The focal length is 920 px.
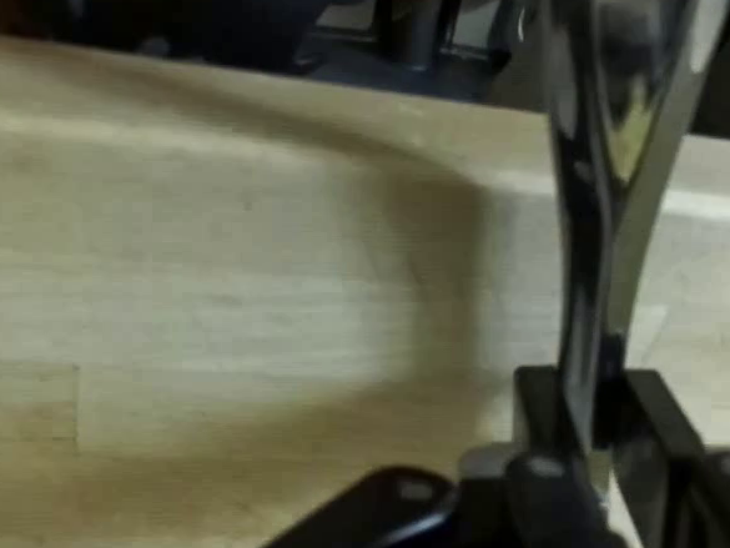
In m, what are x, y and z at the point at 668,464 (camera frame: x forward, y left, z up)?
(0.130, -0.044, -0.028)

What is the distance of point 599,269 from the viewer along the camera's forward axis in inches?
5.46

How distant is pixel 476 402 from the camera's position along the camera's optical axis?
0.176 metres

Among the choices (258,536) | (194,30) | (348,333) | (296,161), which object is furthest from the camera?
(194,30)

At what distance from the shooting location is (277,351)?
16.2cm

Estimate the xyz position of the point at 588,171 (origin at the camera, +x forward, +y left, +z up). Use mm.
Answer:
(131, -32, 15)

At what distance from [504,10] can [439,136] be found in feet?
0.621

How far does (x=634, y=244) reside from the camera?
0.454ft

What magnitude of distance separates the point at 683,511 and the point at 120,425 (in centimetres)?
9.9

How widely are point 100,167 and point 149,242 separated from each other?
14 mm

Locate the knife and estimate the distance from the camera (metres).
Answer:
(634, 20), 0.118 metres

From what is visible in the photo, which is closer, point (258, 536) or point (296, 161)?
point (296, 161)

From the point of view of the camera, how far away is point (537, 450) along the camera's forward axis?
130 millimetres

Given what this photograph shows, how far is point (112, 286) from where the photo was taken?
149 mm

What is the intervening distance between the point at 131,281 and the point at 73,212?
0.015 metres

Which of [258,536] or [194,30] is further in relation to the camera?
[194,30]

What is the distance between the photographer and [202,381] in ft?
0.537

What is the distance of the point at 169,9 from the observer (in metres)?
0.245
